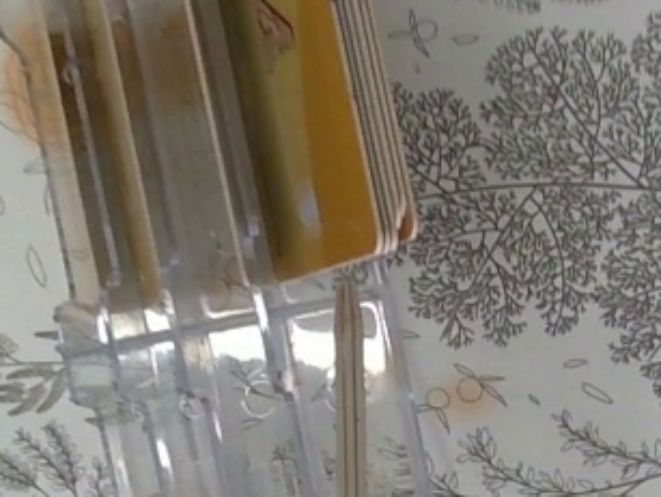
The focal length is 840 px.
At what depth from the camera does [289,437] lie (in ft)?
0.77

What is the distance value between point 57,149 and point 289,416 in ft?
0.34

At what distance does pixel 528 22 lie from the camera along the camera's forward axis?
22.4 cm

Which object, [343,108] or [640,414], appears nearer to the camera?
[343,108]

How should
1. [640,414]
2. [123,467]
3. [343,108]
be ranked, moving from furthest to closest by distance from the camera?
[123,467] → [640,414] → [343,108]

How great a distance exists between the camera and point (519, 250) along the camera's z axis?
22.3cm

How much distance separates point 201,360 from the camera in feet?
0.79

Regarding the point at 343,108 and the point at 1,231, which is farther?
the point at 1,231

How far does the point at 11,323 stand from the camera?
0.25m

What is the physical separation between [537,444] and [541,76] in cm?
9.7

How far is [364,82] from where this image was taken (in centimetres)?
12.2

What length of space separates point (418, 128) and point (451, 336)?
0.06m

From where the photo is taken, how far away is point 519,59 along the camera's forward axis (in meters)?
0.22

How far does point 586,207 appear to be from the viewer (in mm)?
220

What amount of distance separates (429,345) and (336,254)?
0.335 ft

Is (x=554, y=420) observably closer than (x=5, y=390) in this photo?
Yes

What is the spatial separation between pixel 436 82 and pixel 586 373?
8.7 cm

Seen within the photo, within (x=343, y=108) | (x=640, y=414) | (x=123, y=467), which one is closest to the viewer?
(x=343, y=108)

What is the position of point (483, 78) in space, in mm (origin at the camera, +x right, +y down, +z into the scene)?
(41, -45, 226)

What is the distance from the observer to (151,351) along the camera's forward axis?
24.4cm

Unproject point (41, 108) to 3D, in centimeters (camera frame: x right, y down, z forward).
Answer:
(-8.5, -4.1, 25.3)

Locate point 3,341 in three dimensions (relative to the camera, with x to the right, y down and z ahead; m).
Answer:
(-0.099, 0.028, 0.254)
